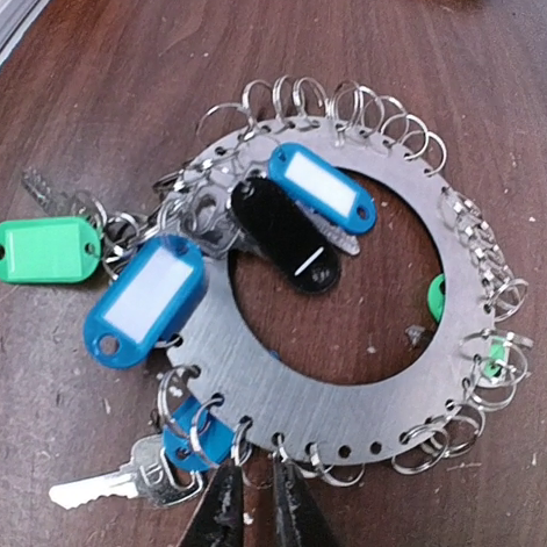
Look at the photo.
Projected onto the approach axis, the distance from the fingertips to the blue tag at pixel x=158, y=290 comes to 0.04 m.
Judging by the wrist camera, the tool tip reaches alignment with the green-tagged key at pixel x=57, y=249 by moving up.
The lateral and vertical move bringing the gripper in line with the blue tag at pixel x=158, y=290 is 0.03 m to the left and 0.03 m up.
The green-tagged key at pixel x=57, y=249 is positioned to the gripper's left.
Along where the gripper points, the separation between its tips and the blue key at pixel x=217, y=436 is 0.02 m.
In this image, the depth of the green-tagged key at pixel x=57, y=249 is roughly 0.12 m.
